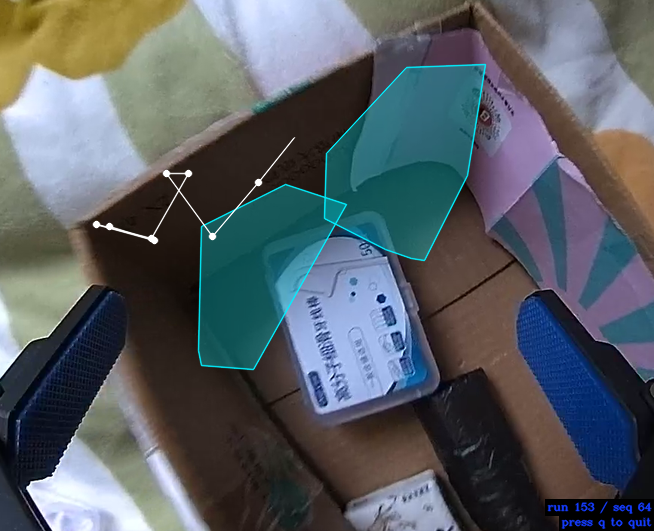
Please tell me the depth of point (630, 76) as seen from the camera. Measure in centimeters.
~24.0 cm
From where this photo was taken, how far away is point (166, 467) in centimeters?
~13.5 cm
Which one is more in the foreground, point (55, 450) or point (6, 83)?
Point (55, 450)
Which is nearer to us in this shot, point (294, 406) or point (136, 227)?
Point (136, 227)
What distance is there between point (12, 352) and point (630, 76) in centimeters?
~42.3 cm
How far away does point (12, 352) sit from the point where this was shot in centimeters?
~22.8 cm
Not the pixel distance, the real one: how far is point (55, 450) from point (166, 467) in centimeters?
~6.4 cm
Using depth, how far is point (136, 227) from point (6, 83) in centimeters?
~15.8 cm
